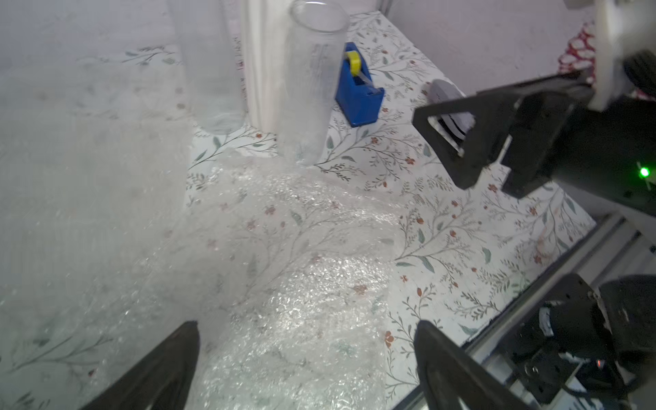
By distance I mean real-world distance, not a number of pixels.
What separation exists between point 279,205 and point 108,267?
225mm

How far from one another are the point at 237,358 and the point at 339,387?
120 mm

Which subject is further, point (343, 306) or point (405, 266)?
point (405, 266)

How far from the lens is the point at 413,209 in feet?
1.245

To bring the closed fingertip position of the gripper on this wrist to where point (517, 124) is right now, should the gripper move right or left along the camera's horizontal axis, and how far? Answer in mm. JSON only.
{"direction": "right", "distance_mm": 129}

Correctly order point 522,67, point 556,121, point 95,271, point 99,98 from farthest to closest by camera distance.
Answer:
point 522,67
point 99,98
point 95,271
point 556,121

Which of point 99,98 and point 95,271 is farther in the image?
point 99,98

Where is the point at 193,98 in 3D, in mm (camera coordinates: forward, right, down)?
(354, -187, -150)

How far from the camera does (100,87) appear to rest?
406mm

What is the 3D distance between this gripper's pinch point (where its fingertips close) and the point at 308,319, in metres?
0.211

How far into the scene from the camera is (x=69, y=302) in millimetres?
264

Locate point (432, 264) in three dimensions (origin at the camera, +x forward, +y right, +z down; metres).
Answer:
(0.341, 0.175, 0.086)

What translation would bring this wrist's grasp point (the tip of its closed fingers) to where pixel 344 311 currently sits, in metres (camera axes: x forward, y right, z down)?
(0.202, 0.038, 0.082)

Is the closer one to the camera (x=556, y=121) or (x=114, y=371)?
(x=556, y=121)

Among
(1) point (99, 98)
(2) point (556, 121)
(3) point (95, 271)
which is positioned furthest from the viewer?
(1) point (99, 98)

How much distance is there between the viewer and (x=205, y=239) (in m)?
0.315

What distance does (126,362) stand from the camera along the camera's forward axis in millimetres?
247

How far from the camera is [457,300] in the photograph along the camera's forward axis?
323mm

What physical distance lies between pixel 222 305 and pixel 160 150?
0.251 meters

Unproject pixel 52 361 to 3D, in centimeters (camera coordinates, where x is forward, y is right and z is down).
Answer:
(24.0, -27.5, 15.7)

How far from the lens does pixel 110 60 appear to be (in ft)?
1.435

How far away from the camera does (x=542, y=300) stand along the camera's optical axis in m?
0.327

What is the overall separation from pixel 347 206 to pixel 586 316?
316 mm

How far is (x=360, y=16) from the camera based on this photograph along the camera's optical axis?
62.8 centimetres

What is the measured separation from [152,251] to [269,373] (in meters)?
0.204

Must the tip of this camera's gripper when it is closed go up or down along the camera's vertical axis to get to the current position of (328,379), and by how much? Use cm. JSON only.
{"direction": "down", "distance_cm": 14.0}

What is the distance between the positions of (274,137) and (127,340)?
32.7 cm
